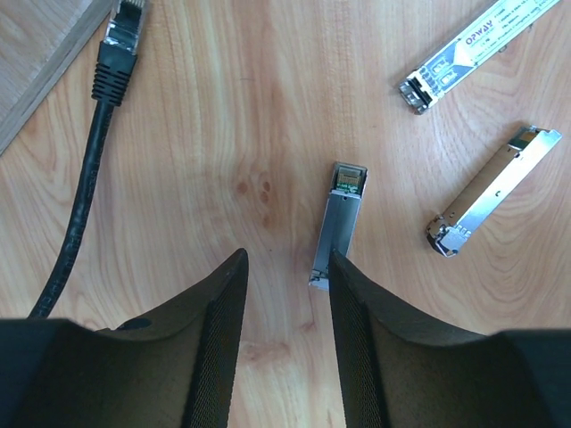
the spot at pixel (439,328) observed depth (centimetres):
8
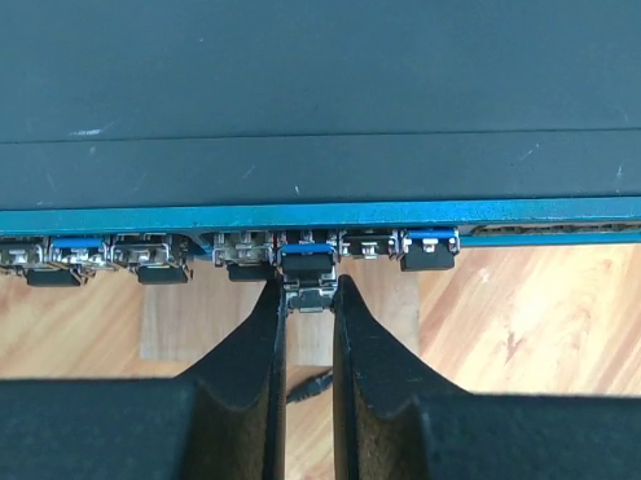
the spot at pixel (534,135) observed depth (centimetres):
11
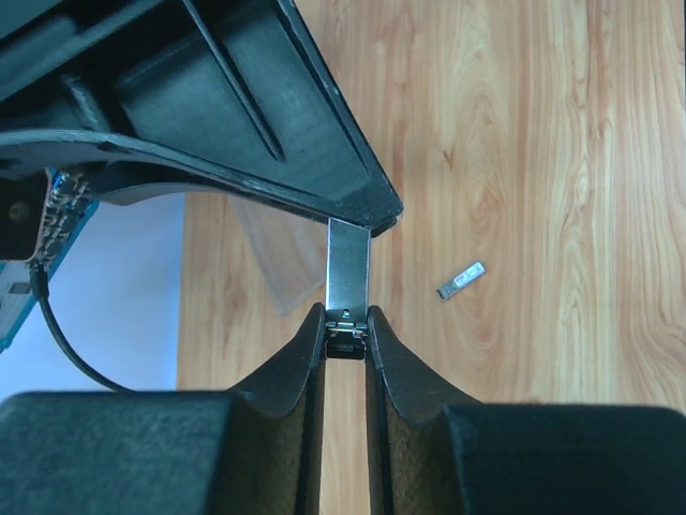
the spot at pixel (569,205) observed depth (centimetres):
38
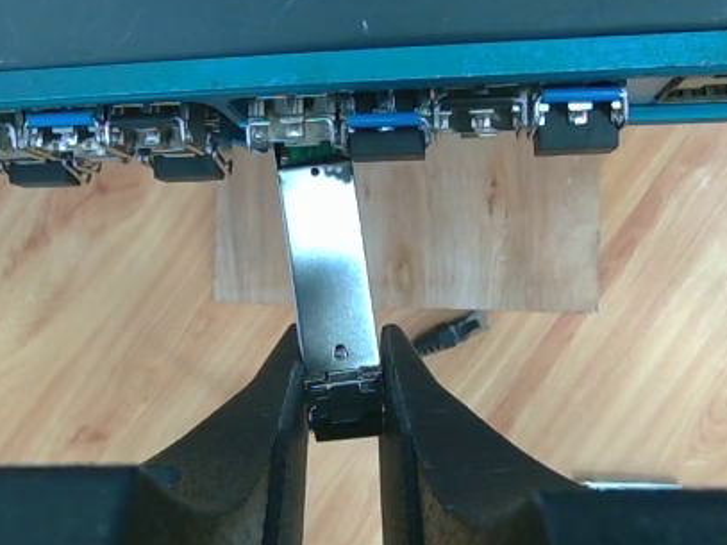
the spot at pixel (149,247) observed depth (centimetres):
44
